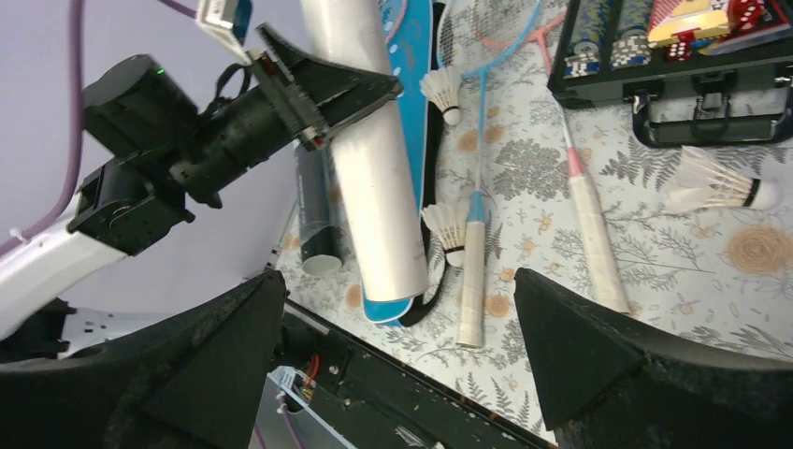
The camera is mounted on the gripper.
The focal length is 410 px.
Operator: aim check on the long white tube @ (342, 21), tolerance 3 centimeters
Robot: nope
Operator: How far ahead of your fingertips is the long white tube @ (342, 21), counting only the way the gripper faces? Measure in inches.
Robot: 10.8 inches
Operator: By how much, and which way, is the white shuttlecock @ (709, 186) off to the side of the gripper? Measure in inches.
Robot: 11.1 inches right
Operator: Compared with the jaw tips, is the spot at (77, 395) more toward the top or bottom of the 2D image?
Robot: bottom
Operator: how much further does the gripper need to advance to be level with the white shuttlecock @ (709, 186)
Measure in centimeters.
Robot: 18.2 centimeters
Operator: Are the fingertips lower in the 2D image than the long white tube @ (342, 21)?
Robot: yep
